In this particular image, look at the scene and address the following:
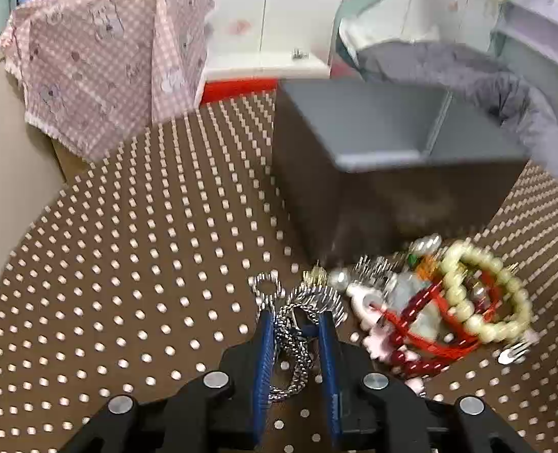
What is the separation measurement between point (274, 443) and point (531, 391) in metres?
0.14

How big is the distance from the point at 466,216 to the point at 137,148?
245 mm

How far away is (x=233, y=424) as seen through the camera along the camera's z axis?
0.208ft

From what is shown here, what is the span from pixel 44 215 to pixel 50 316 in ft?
0.28

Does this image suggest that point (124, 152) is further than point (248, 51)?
No

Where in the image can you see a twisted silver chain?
(294,336)

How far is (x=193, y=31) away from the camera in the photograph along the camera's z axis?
1013 mm

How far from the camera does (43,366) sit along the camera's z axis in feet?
0.36

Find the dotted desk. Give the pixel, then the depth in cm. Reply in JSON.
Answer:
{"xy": [116, 285], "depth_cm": 14.8}

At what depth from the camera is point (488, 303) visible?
149 mm

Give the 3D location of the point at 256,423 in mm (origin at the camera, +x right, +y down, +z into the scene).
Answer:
(-6, 47, 65)

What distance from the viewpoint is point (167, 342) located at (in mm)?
130

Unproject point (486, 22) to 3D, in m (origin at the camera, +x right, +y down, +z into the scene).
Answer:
(1.284, -1.332, 1.358)

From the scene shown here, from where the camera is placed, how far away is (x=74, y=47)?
0.62 metres

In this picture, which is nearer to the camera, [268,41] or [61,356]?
[61,356]

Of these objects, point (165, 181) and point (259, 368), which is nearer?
point (259, 368)

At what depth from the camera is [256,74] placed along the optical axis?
1.24m

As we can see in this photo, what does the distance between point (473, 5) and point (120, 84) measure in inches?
76.34

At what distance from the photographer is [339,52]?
54.91 inches
